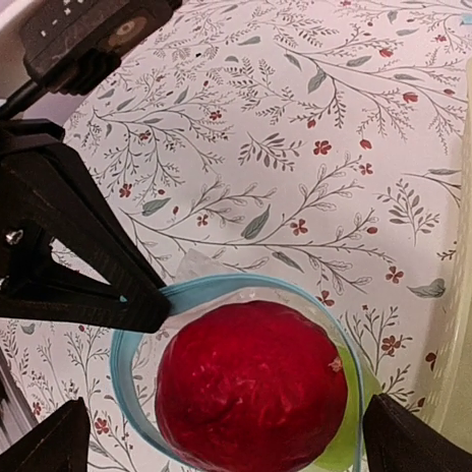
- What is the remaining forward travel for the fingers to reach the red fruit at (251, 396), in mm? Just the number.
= 5
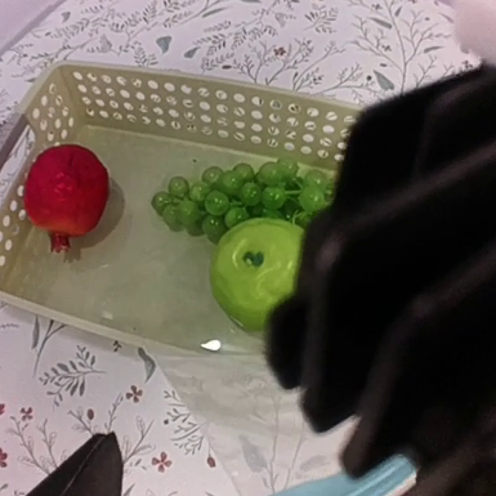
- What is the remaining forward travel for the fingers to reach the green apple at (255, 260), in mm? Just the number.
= 177
